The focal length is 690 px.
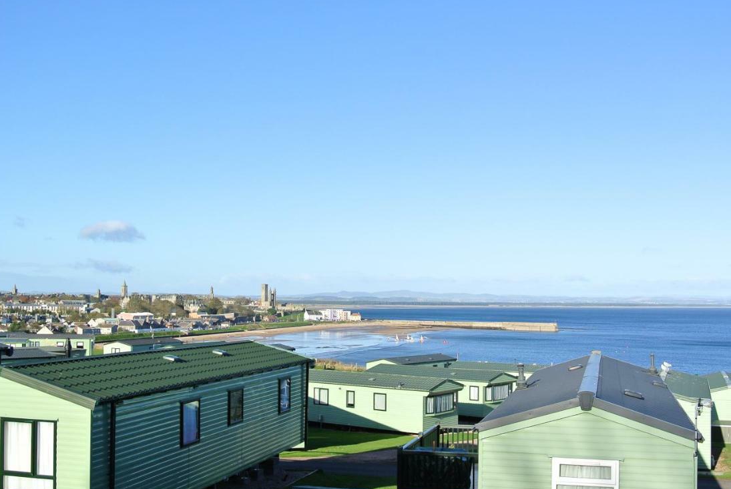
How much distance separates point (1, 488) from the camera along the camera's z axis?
13.3 metres

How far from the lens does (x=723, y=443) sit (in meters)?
27.8

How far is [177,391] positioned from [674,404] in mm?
10507

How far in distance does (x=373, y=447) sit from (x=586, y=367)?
44.0ft

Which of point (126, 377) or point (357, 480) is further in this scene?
point (357, 480)

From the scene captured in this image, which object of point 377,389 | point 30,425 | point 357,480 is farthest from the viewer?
point 377,389

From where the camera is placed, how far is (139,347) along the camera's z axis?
46.1 m

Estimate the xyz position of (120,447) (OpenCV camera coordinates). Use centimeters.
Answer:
(-477, 397, 1359)

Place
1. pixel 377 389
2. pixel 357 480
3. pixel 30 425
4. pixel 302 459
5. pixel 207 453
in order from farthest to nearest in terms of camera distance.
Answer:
pixel 377 389, pixel 302 459, pixel 357 480, pixel 207 453, pixel 30 425

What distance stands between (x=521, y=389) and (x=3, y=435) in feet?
35.0

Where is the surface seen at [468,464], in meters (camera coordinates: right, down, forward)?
(2.07, 4.43, 13.88)

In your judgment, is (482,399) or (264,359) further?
(482,399)

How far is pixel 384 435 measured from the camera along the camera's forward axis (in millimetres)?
30712

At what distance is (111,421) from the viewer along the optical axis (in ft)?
43.7

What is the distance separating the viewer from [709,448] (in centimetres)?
2288

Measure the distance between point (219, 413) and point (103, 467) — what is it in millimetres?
4430

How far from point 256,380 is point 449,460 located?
7233 mm

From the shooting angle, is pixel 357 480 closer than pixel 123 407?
No

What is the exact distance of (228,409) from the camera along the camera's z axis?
17.8 m

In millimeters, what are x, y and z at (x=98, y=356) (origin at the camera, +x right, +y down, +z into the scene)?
(-6186, 2605, 16187)

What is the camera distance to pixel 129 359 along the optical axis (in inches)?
653

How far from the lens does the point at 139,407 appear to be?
46.7 feet

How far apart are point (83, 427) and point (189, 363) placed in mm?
5152
